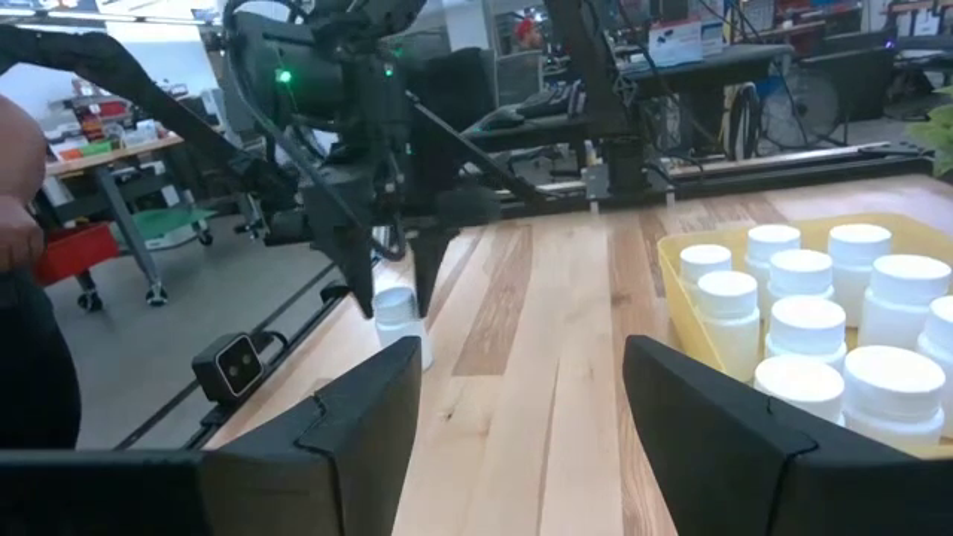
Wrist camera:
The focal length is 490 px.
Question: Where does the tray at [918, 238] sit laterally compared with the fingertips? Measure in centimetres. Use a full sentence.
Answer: I need to move sideways to line up with the tray at [918, 238], and the move is 31.7cm right.

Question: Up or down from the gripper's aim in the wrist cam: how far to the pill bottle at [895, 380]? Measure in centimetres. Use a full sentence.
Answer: According to the wrist camera, the pill bottle at [895, 380] sits relative to the claw's center line at 6.5cm down.

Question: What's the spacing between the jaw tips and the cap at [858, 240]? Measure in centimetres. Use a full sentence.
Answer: The Euclidean distance from the gripper fingertips to the cap at [858, 240] is 34.7cm.

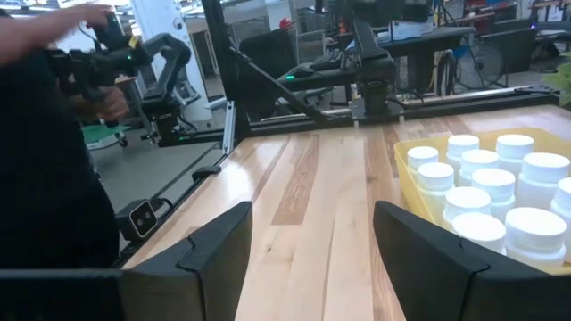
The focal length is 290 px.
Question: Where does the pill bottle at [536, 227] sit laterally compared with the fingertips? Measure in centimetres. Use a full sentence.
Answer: I need to move sideways to line up with the pill bottle at [536, 227], and the move is 17.5cm right.

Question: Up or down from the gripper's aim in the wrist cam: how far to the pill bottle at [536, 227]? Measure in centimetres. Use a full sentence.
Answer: According to the wrist camera, the pill bottle at [536, 227] sits relative to the claw's center line at 6.5cm down.

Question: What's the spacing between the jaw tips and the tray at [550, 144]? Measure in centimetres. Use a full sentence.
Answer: The Euclidean distance from the gripper fingertips to the tray at [550, 144] is 40.7cm.

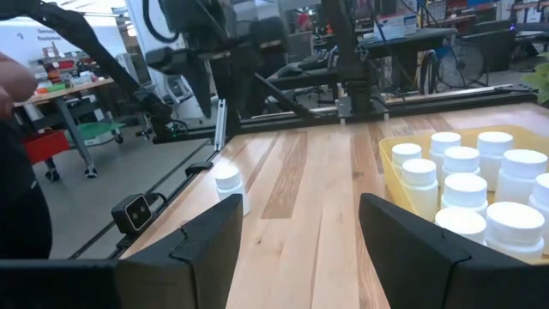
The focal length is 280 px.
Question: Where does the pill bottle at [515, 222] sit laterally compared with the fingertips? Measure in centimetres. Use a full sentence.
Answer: I need to move sideways to line up with the pill bottle at [515, 222], and the move is 17.5cm right.

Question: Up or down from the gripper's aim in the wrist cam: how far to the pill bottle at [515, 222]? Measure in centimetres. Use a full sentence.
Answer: According to the wrist camera, the pill bottle at [515, 222] sits relative to the claw's center line at 6.8cm down.

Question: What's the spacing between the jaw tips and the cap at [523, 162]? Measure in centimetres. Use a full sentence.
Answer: The Euclidean distance from the gripper fingertips to the cap at [523, 162] is 30.1cm.

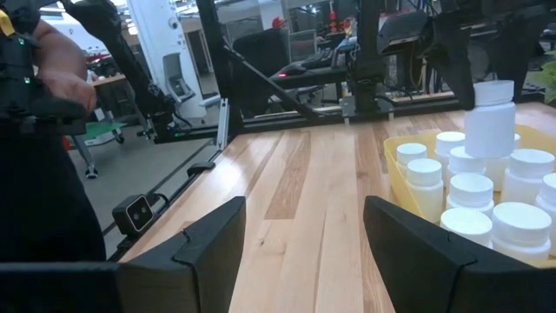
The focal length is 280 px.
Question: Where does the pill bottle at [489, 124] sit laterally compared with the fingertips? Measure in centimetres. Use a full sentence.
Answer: I need to move sideways to line up with the pill bottle at [489, 124], and the move is 18.5cm right.

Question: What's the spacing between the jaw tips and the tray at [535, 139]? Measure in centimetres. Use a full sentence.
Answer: The Euclidean distance from the gripper fingertips to the tray is 40.6cm.

